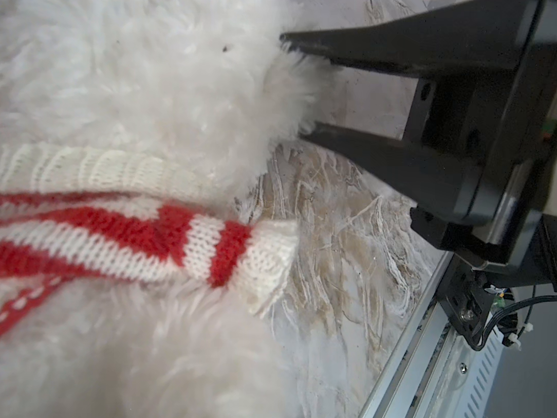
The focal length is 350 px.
[INFO] the surface at (432,199) depth from viewpoint: 0.130 meters.
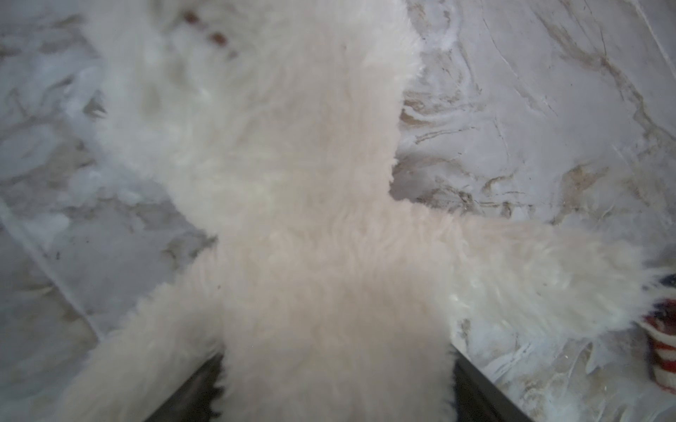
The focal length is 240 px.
[INFO] the surface at (197,378) depth from viewpoint: 0.074 meters.
